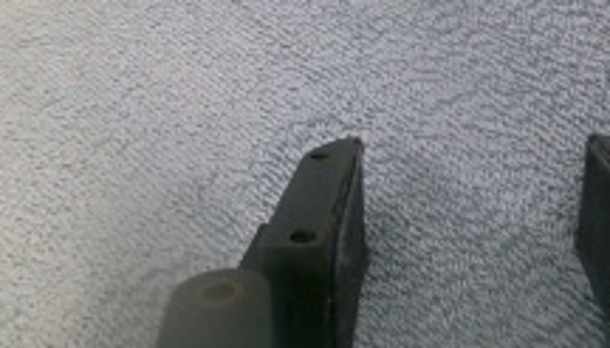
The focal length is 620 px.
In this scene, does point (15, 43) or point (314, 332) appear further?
point (15, 43)

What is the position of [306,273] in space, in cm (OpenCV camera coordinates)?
(0.1, 1.2, 7.7)

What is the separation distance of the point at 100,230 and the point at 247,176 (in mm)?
37

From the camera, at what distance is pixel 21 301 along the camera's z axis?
150 millimetres

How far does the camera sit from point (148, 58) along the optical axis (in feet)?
0.578

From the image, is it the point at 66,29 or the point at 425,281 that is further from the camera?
the point at 66,29

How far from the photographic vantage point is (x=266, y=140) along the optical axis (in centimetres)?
14.7

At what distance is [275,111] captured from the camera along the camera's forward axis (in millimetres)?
153

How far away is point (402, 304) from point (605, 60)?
64 mm

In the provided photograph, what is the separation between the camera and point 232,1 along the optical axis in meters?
0.173

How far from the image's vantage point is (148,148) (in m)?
0.162

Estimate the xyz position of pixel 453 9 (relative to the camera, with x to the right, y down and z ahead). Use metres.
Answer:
(0.036, -0.039, 0.143)

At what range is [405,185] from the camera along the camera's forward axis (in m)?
0.122

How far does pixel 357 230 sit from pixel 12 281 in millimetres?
96

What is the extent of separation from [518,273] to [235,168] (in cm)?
7.1

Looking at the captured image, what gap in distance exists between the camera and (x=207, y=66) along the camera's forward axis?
168 mm

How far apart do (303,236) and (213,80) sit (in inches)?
3.71

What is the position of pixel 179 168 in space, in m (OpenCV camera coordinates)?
(-0.029, -0.002, 0.153)

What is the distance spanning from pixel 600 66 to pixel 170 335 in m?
0.096

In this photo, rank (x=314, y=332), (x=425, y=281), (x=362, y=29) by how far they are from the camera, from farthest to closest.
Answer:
(x=362, y=29) → (x=425, y=281) → (x=314, y=332)

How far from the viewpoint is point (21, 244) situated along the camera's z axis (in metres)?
0.161

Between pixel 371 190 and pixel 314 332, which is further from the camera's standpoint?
pixel 371 190

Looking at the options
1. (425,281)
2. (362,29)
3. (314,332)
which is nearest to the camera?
(314,332)
